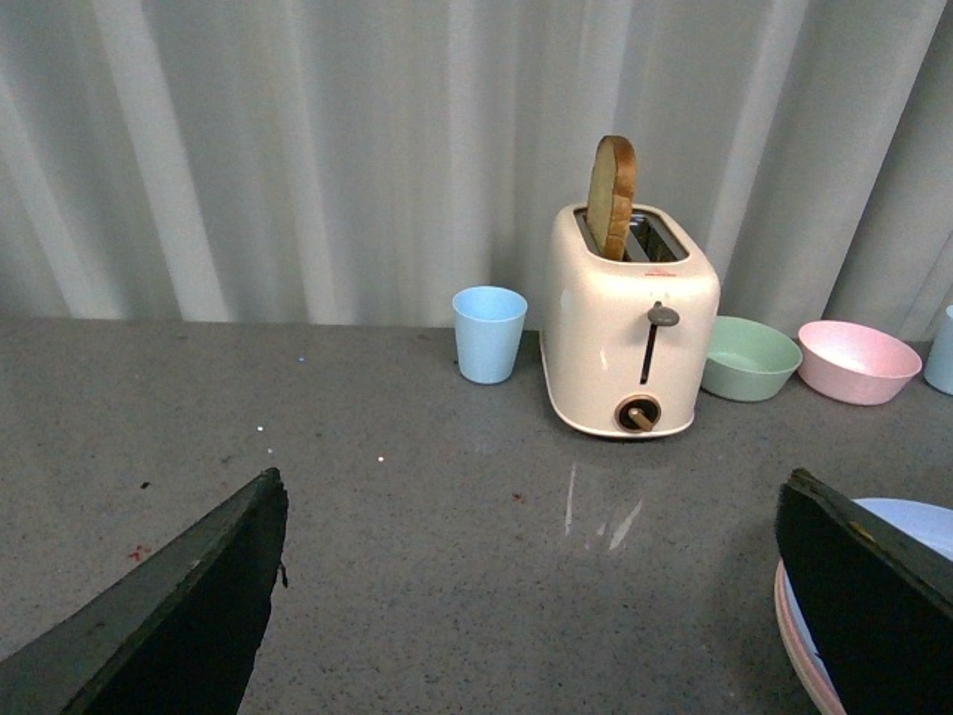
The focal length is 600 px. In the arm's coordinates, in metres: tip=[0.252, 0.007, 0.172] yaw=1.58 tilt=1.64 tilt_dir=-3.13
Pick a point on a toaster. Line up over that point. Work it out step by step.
Toaster: at (627, 323)
Going straight down, the gripper lands: below the picture
Error right in the picture ≈ 0.116 m
Error up in the picture ≈ 0.365 m
Picture right, in the arm's axes = (cos(yaw), sin(yaw)) = (cos(1.58), sin(1.58)) = (-0.009, 1.000)
Picture up, in the arm's axes = (-sin(yaw), cos(yaw)) = (-1.000, -0.009)
Move = error right × picture right + error up × picture up = 0.116 × (-0.009, 1.000) + 0.365 × (-1.000, -0.009) = (-0.366, 0.113) m
New position = tip + move = (0.252, 0.007) + (-0.366, 0.113) = (-0.114, 0.120) m
Length of the move = √((-0.366)² + 0.113²) = 0.383 m
Already lined up (within 0.02 m)? 0.383 ≥ 0.02, so no
